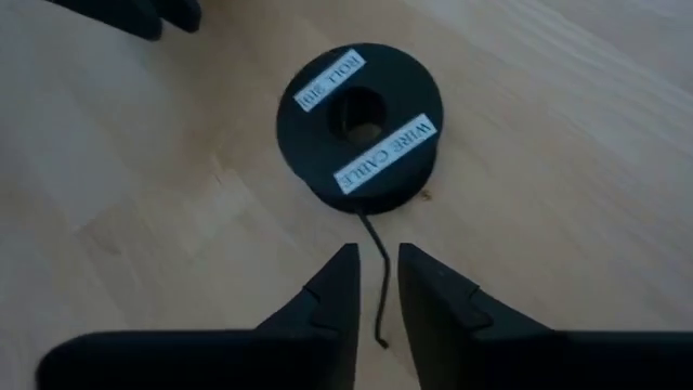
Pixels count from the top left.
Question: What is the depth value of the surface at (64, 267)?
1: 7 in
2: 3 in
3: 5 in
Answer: 1

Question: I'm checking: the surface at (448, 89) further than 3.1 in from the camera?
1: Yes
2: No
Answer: 1

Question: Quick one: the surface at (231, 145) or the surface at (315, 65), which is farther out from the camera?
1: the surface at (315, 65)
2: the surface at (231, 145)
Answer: 2

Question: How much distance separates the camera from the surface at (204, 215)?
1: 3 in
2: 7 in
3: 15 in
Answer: 2

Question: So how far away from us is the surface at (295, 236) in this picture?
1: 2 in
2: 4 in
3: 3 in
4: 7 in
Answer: 4

